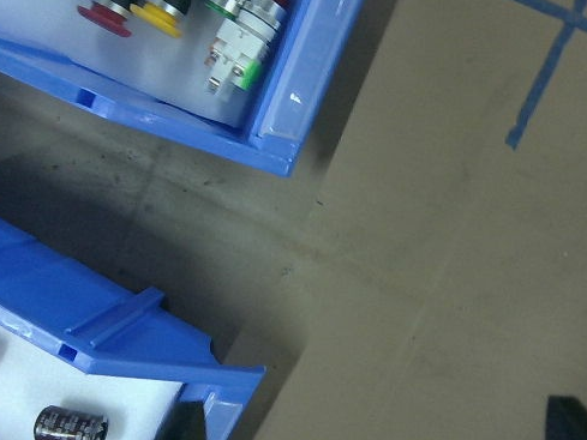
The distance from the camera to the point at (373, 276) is 444 mm.
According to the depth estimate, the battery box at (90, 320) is 371 mm from the camera.
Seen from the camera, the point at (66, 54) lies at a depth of 435 mm.
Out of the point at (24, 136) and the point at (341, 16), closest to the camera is the point at (341, 16).
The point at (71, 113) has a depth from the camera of 463 mm.
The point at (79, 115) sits 462 mm from the camera.
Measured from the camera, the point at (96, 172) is 467 mm away.
